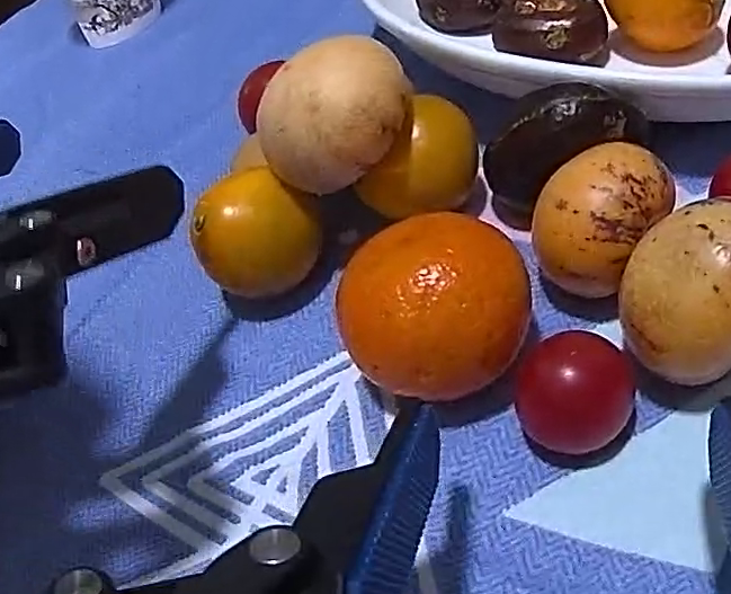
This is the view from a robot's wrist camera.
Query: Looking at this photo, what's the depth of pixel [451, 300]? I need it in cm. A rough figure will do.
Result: 15 centimeters
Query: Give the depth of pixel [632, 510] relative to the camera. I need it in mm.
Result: 137 millimeters
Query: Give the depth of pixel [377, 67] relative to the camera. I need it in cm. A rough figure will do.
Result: 17 centimeters
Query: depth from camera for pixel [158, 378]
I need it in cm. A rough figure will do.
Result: 20 centimeters
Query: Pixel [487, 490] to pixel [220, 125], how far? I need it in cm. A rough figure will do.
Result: 20 centimeters
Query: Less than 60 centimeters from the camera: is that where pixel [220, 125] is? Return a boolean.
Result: true
